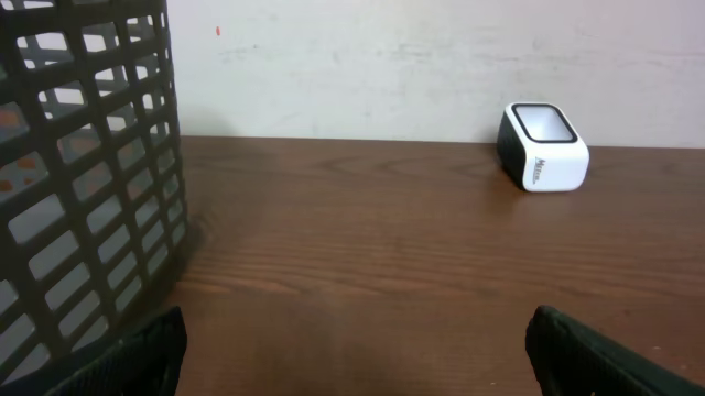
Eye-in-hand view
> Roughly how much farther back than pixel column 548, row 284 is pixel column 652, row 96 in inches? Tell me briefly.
9.1 in more distance.
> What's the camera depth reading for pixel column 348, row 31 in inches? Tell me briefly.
Its depth is about 20.3 in.
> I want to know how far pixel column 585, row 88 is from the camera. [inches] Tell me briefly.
It's 22.0 in away.
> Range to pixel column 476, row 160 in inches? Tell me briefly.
21.8 in, roughly.
